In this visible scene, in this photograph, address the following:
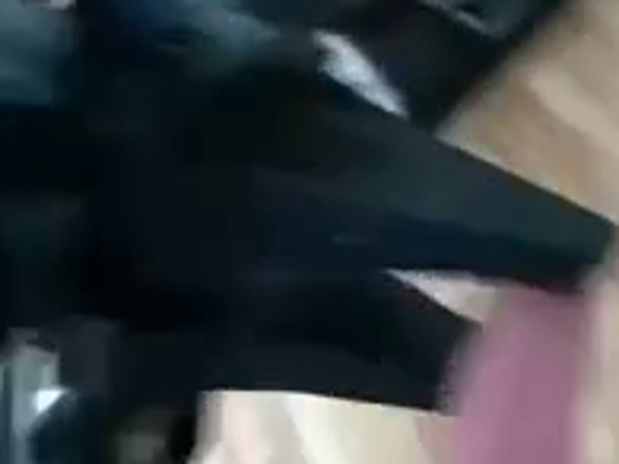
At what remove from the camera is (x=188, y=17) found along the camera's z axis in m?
0.177

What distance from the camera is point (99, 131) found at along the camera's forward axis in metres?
0.173

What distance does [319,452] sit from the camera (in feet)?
1.713

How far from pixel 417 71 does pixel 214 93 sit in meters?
0.442

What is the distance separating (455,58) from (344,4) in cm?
7.1

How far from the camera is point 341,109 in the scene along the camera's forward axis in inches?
6.93

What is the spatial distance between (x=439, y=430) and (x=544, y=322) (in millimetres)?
318

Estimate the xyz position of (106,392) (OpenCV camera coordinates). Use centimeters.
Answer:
(-3.8, 3.0, 19.3)

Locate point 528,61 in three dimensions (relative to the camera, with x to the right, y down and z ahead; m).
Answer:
(0.124, -0.094, 0.583)

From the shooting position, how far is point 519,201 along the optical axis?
6.45 inches

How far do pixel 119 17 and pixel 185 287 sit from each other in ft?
0.152

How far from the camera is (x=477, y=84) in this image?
1.973ft

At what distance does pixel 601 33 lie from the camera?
0.549m

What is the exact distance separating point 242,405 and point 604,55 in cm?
27.9

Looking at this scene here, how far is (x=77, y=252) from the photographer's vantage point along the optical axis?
180 millimetres

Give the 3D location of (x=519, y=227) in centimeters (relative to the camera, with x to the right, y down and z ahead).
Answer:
(3.3, -0.1, 16.1)

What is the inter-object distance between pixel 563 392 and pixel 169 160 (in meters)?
0.073

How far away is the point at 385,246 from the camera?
16.6cm
